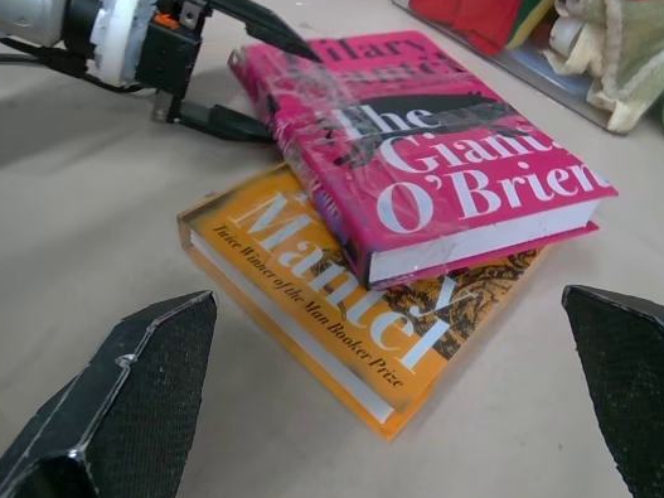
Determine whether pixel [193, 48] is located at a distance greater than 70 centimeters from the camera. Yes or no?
no
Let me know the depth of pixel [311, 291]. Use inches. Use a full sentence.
The distance from the camera to pixel [311, 291] is 10.1 inches.
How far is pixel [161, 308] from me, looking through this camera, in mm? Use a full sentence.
Pixel [161, 308] sits 87 millimeters from the camera.
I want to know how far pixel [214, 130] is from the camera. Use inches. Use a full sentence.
The z-distance from the camera to pixel [214, 130] is 13.1 inches.
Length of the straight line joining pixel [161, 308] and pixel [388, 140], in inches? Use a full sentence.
As the crow flies, pixel [161, 308] to pixel [388, 140] is 9.1 inches.
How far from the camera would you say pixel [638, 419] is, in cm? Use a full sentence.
The range from the camera to pixel [638, 419] is 7.5 centimeters.
